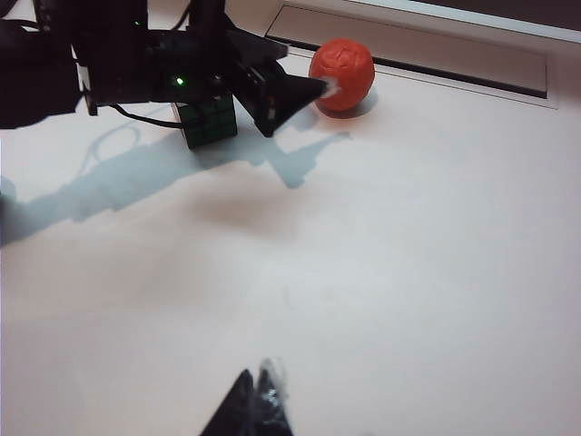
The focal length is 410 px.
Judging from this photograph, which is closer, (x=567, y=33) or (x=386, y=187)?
(x=386, y=187)

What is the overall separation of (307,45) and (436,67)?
17.1 cm

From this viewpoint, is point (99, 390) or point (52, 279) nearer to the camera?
point (99, 390)

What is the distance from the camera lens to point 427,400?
0.31m

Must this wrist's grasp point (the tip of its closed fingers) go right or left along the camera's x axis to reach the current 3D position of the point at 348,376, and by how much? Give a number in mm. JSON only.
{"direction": "right", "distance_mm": 49}

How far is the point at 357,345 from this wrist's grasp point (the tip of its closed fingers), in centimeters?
25.3

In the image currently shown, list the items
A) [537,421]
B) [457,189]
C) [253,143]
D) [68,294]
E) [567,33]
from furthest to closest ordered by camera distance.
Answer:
1. [567,33]
2. [253,143]
3. [457,189]
4. [68,294]
5. [537,421]

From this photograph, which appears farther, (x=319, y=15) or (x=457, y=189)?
(x=319, y=15)

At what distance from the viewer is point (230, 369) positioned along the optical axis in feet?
1.05

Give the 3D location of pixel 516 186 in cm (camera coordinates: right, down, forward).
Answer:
(22.8, -3.1, 42.8)

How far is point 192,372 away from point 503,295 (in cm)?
26.7

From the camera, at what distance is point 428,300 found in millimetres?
355

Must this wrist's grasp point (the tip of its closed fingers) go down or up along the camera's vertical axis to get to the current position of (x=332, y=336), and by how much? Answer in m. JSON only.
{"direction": "down", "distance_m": 0.060}

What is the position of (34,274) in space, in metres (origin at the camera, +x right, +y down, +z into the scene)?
(-0.228, 0.051, 0.363)

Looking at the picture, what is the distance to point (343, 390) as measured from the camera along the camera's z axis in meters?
0.31

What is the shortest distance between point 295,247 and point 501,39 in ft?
1.43

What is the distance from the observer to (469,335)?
13.34 inches

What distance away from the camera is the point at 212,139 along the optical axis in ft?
1.49

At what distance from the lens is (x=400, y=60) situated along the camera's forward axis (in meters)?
0.54

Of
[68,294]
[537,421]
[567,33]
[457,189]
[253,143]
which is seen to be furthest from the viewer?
[567,33]

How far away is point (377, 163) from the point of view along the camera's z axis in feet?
1.45

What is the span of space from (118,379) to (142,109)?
11.95 inches

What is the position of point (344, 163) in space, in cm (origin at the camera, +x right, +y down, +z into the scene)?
(5.2, -5.8, 44.3)

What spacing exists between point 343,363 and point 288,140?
0.25 meters

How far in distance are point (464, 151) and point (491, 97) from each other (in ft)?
0.34

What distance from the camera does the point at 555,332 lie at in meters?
0.34

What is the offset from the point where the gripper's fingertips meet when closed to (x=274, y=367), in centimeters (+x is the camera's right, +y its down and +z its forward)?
(-0.8, 8.0, 22.6)
